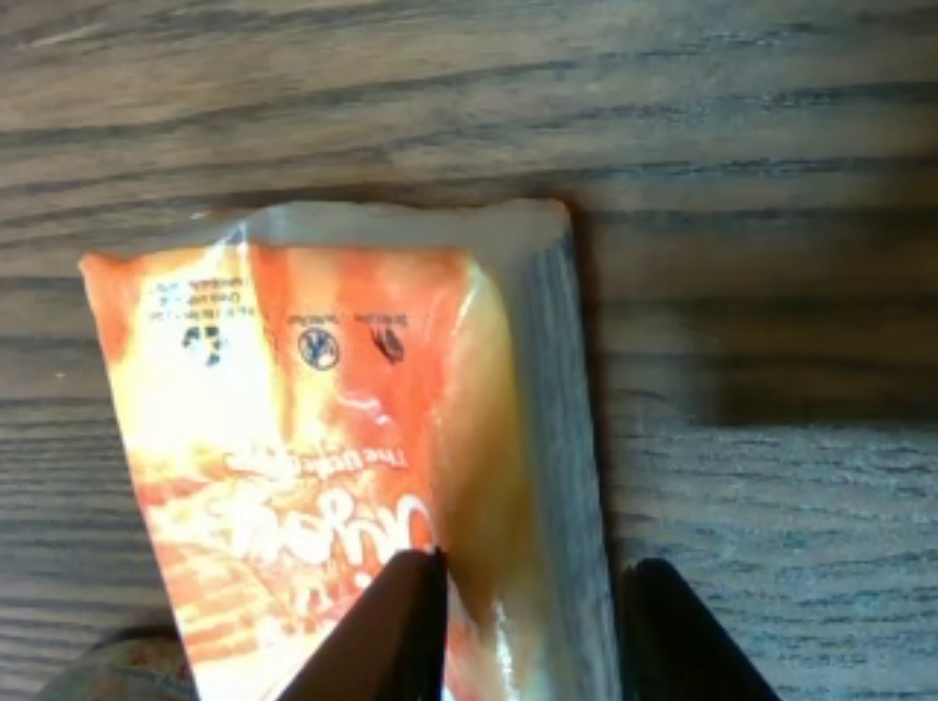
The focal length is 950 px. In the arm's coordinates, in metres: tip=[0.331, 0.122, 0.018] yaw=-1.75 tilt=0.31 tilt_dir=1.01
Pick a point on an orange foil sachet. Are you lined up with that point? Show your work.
Orange foil sachet: at (317, 462)
Spot straight below the gripper: (552, 577)
Gap right in the picture ≈ -0.028 m
Gap up in the picture ≈ 0.008 m
Picture right, in the arm's axes = (cos(yaw), sin(yaw)) = (cos(-1.75), sin(-1.75)) = (-0.178, -0.984)
Picture up, in the arm's axes = (-sin(yaw), cos(yaw)) = (0.984, -0.178)
Move = gap right × picture right + gap up × picture up = -0.028 × (-0.178, -0.984) + 0.008 × (0.984, -0.178) = (0.013, 0.026) m
Target = tip + move = (0.331, 0.122) + (0.013, 0.026) = (0.344, 0.148) m
Distance to move = √(0.013² + 0.026²) = 0.029 m
Lined up (within 0.02 m)? 0.029 ≥ 0.02, so no
